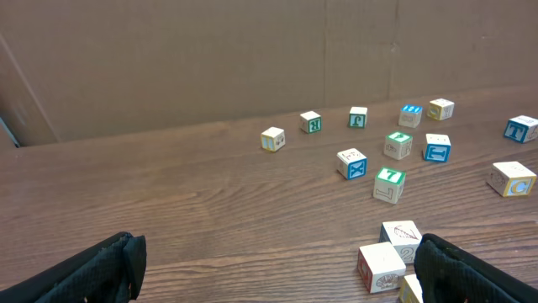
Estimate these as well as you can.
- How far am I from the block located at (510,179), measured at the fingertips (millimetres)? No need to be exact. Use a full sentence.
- The distance from the fingertips to the block located at (510,179) is 358 mm.
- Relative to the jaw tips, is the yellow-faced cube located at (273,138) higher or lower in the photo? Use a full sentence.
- In the photo, the yellow-faced cube located at (273,138) appears higher than the jaw tips.
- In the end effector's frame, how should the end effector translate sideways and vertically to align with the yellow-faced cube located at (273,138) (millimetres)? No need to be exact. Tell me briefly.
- The gripper should go 6 mm right and 110 mm down.
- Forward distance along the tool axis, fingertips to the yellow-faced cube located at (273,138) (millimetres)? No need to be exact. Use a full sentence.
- Measured along the approach axis, the fingertips are short of the yellow-faced cube located at (273,138) by 354 mm.
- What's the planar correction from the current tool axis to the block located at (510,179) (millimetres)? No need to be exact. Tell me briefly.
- Go 281 mm right and 95 mm down.
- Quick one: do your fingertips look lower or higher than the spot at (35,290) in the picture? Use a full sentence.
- In the picture, the fingertips appear higher than the spot at (35,290).
